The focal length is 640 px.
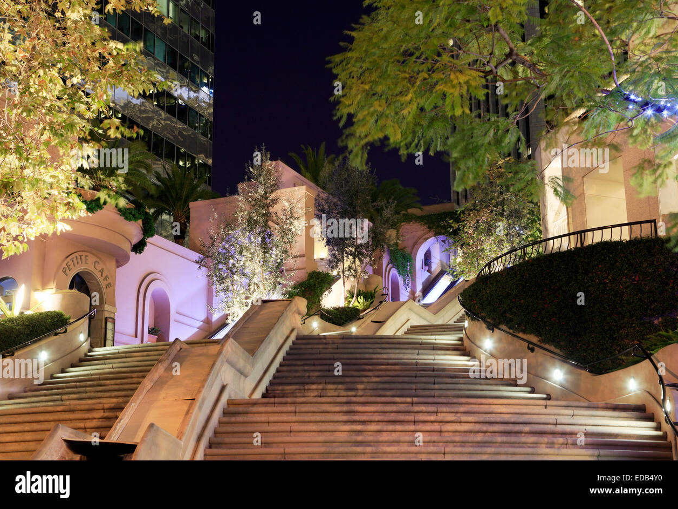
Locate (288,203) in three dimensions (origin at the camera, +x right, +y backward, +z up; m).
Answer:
(-2.18, -27.62, 2.18)

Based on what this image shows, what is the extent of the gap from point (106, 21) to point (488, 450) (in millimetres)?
32998

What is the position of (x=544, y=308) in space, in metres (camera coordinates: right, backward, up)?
(4.47, -13.99, -1.17)

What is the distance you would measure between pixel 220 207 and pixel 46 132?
18.2 metres

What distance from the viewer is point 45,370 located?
1430 centimetres

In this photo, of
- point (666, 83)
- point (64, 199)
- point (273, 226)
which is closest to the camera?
point (666, 83)

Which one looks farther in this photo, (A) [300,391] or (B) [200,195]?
(B) [200,195]

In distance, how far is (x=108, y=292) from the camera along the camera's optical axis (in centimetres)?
1973

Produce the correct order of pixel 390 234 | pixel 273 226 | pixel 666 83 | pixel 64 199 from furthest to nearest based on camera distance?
pixel 390 234, pixel 273 226, pixel 64 199, pixel 666 83

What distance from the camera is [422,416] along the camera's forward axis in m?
10.2

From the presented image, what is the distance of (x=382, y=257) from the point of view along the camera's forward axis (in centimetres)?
3203

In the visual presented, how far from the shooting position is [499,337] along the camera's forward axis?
586 inches

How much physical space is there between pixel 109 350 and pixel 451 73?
11.1m

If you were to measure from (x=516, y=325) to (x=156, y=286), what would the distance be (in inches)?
566

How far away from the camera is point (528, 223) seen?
2678cm

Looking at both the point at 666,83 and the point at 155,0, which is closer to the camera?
the point at 666,83

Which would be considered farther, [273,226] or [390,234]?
[390,234]

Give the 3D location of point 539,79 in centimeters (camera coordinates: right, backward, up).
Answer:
(307, -987, 268)

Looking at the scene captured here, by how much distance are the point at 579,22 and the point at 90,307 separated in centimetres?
1545

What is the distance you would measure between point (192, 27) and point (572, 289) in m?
38.5

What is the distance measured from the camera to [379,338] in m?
15.9

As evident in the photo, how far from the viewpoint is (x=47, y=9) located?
11287 millimetres

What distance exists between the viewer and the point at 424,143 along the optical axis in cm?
1007
